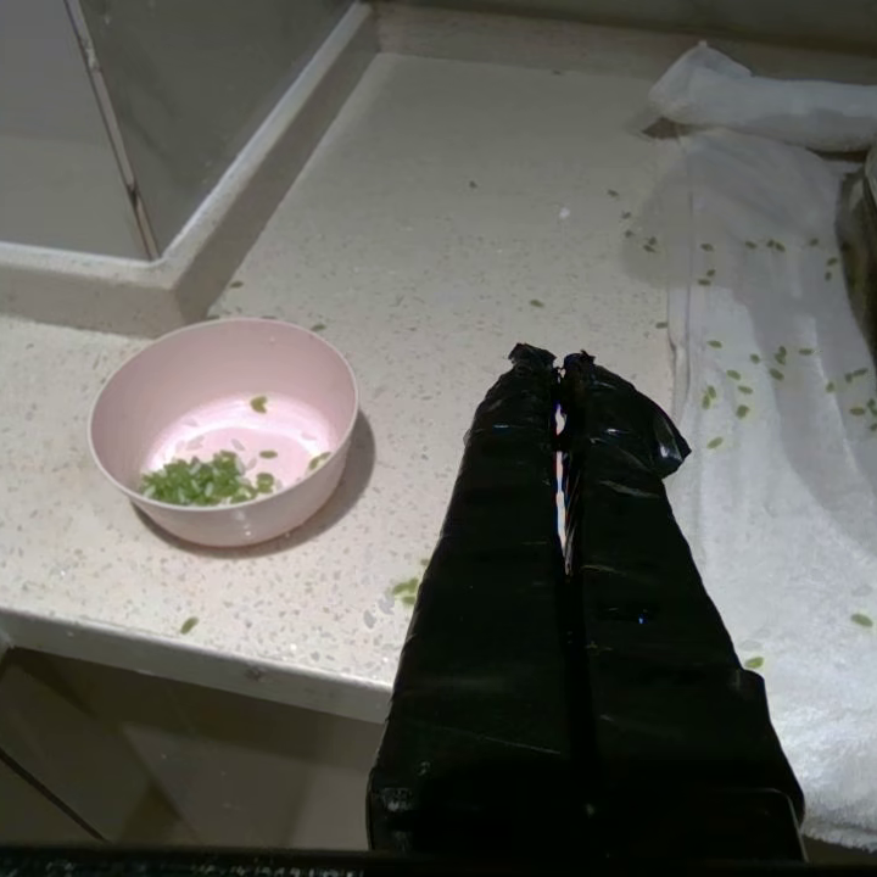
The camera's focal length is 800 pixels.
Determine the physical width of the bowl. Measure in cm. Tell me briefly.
The real-world width of the bowl is close to 12 centimetres.
